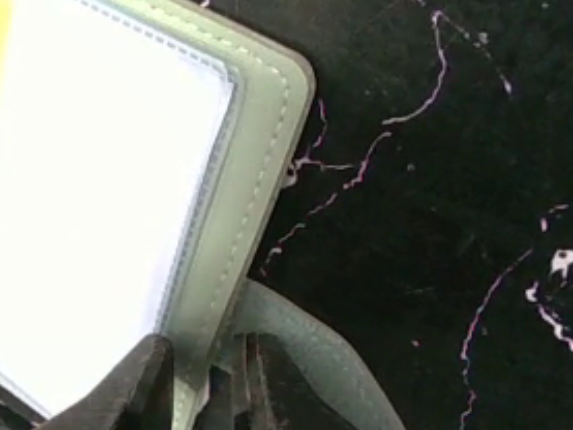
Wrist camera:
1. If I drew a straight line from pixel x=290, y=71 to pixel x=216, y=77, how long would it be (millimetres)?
Around 12 mm.
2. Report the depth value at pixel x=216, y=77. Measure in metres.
Roughly 0.125 m.
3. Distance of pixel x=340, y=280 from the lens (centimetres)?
The camera is 13.7 cm from pixel x=340, y=280.
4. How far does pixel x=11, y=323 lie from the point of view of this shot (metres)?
About 0.168 m.
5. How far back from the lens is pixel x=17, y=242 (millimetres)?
The depth is 157 mm.
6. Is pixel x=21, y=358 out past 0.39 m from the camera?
no
